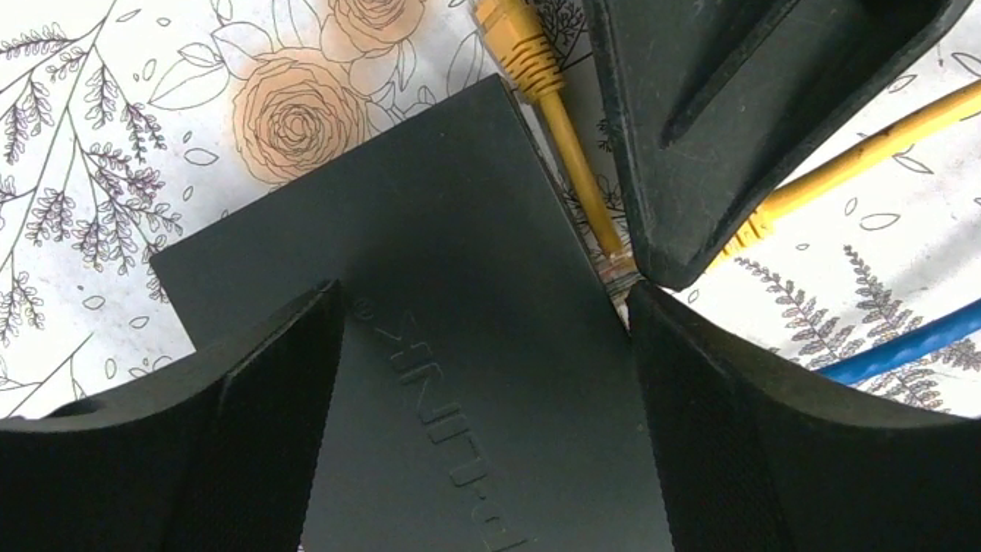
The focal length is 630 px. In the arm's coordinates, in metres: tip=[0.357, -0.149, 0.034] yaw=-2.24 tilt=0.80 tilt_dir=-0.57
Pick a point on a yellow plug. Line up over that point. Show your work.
Yellow plug: pixel (519, 46)
Where the gripper would land: (488, 286)
Offset right in the picture ~ 0.006 m
Offset up in the picture ~ 0.058 m
Picture right, in the arm's axes = (cos(yaw), sin(yaw)) = (cos(-2.24), sin(-2.24)) = (-0.620, -0.784)
Picture up, in the arm's axes = (-sin(yaw), cos(yaw)) = (0.784, -0.620)
Move = offset right * picture right + offset up * picture up = 0.006 * (-0.620, -0.784) + 0.058 * (0.784, -0.620) = (0.042, -0.041) m
Target = tip + move = (0.357, -0.149) + (0.042, -0.041) = (0.399, -0.190) m
Length of the move = sqrt(0.042**2 + (-0.041)**2) = 0.059 m
Lined up to begin with (within 0.02 m)? 0.059 >= 0.02, so no
